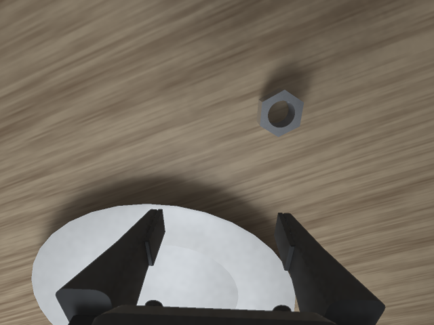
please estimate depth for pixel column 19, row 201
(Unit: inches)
Somewhere near 6.9 in.
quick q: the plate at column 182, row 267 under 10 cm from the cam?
no
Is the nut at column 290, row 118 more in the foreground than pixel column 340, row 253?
yes
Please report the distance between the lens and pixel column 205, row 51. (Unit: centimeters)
I'd estimate 12.7 cm.
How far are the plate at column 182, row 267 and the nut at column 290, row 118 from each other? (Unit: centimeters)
My estimate is 16.9 cm.
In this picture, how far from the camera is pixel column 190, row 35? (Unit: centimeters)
12.4 cm from the camera.
